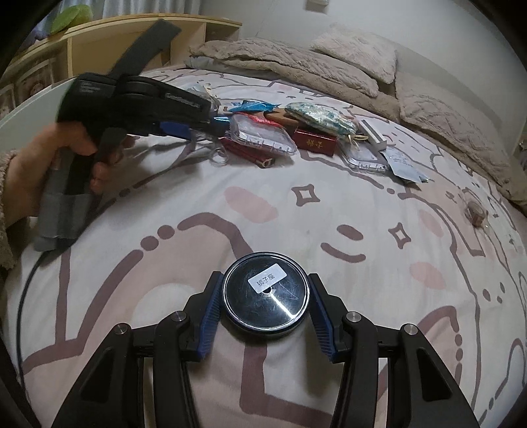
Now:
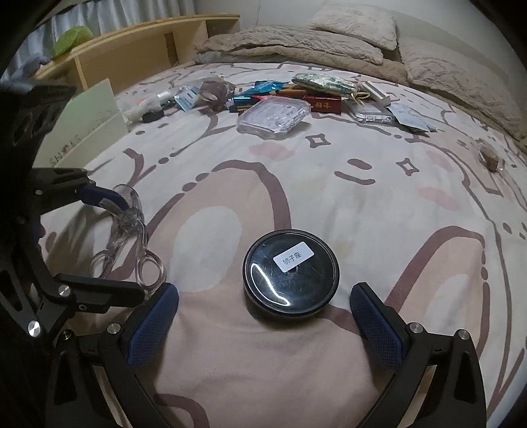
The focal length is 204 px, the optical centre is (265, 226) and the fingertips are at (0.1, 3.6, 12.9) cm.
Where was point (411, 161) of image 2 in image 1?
[404, 227]
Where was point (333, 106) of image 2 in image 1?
[326, 146]
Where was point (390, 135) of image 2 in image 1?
[383, 189]
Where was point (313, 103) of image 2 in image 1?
[305, 139]
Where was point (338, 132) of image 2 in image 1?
[329, 183]
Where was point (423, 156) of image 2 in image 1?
[415, 218]
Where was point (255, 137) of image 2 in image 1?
[233, 180]
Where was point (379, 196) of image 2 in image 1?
[370, 279]
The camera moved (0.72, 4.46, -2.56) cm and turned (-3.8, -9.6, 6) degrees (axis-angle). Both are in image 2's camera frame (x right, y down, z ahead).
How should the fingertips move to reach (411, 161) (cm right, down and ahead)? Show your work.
Match in image 1: (404, 227)
Lens distortion: too large to triangulate
Estimated depth ≈ 17.1 cm
Right of the camera ≈ 15.9 cm
Down from the camera ≈ -7.0 cm
Offset = (right, down, depth) − fingertips = (15.9, -7.0, 17.1) − (0.1, 3.6, 12.9) = (15.8, -10.6, 4.2) cm
Between the fingers? no
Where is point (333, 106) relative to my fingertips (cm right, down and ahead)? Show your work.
Match in image 1: (326, 146)
Lens distortion: too large to triangulate
Estimated depth ≈ 24.3 cm
Right of the camera ≈ 9.7 cm
Down from the camera ≈ -17.2 cm
Offset = (right, down, depth) − fingertips = (9.7, -17.2, 24.3) − (0.1, 3.6, 12.9) = (9.6, -20.8, 11.4) cm
Between the fingers? no
